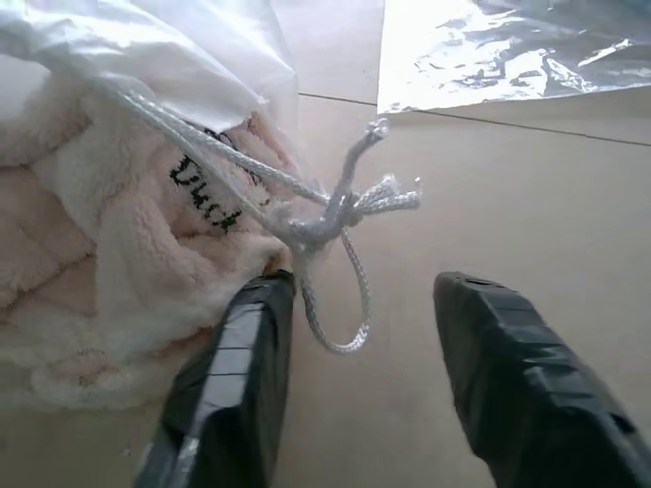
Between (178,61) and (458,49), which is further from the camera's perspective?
(458,49)

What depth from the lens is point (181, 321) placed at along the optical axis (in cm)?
10.4

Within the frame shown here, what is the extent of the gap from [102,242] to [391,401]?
0.084 m

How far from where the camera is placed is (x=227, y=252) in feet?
0.360

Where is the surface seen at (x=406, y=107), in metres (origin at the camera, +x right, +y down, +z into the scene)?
(0.044, -0.070, 0.204)

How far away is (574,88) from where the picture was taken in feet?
0.622

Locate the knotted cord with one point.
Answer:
(342, 214)

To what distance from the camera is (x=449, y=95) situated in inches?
7.92

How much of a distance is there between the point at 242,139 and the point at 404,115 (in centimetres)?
11.3

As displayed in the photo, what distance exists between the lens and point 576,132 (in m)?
0.177

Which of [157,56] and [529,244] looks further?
[529,244]

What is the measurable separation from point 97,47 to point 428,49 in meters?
0.187

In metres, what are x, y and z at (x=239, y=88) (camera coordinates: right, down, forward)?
(-0.021, -0.040, 0.103)

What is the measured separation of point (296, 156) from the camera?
126mm

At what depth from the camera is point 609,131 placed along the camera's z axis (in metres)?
0.174

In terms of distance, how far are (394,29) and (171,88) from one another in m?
0.188

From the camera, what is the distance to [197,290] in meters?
0.103

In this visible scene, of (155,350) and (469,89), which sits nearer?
(155,350)
